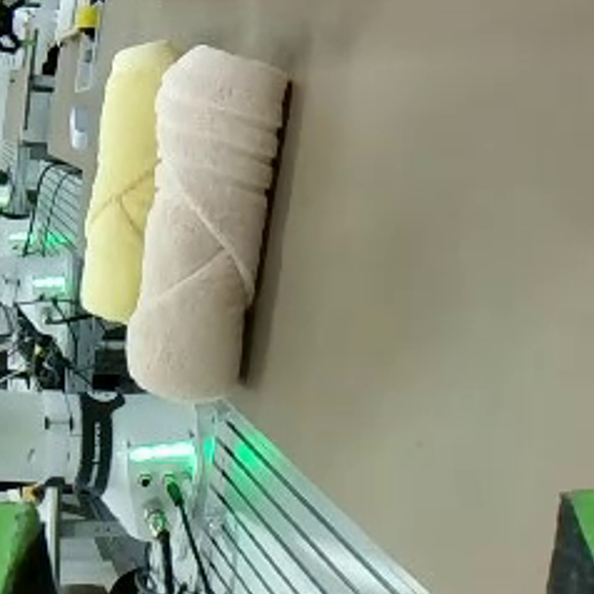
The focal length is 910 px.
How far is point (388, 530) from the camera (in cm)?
40.8
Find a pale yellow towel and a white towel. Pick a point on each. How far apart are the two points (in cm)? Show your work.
Pale yellow towel: at (128, 133), depth ≈ 68.9 cm
White towel: at (218, 96), depth ≈ 52.6 cm
Gap in the image plane ≈ 8.9 cm
Depth gap = 68.9 - 52.6 = 16.3 cm
Distance = √(gap in the image plane² + depth gap²) = √(8.9² + 16.3²) = 18.6 cm
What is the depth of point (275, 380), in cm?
53.9
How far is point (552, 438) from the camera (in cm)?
31.1
